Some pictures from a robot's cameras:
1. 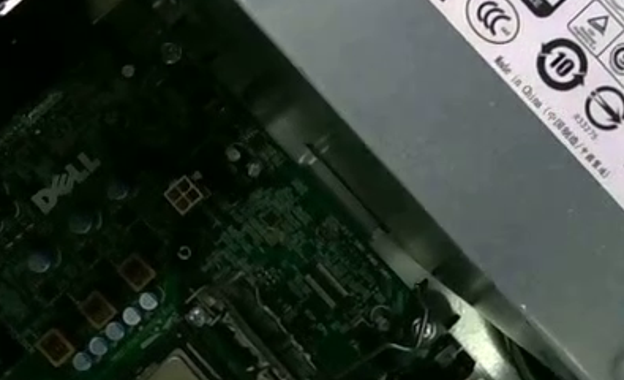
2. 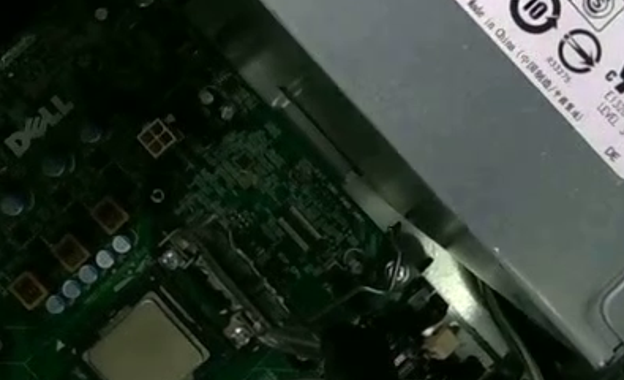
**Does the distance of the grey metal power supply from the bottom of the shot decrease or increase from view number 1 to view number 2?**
increase

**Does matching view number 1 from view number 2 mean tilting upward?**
yes

